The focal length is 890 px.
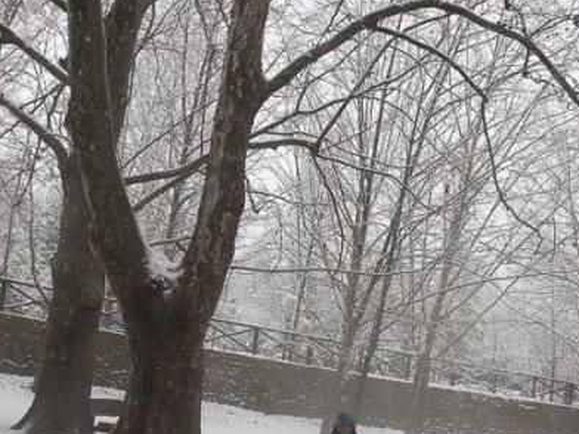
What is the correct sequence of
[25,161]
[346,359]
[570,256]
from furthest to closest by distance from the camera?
[570,256] → [346,359] → [25,161]

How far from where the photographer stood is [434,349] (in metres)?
22.7

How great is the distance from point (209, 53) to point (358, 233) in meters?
4.52

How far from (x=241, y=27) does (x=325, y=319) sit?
13.8m

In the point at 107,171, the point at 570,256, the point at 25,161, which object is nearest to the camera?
the point at 107,171

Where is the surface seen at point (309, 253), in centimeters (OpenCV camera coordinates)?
(50, 85, 2070)

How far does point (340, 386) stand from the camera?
17.9 metres

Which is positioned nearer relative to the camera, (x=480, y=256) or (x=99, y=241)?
(x=99, y=241)

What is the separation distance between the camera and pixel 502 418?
23284 millimetres

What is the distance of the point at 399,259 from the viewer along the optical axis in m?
20.5

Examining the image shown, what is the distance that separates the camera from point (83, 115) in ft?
29.0

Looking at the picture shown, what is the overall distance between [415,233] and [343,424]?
33.9 ft

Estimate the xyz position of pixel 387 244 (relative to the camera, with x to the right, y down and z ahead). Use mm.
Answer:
(2025, 565, 17990)

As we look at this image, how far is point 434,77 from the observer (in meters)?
17.6

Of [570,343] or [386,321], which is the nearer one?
[386,321]

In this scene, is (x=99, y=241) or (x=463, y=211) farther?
(x=463, y=211)

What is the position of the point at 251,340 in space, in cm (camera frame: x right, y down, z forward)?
(-94, 321, 2309)

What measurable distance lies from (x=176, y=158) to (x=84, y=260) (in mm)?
10816

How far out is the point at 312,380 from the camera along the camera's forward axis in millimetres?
21601

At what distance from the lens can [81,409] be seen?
1212cm

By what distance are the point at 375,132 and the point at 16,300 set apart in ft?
34.1

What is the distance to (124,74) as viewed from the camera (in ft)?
39.1

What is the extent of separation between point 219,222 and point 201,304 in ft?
2.91
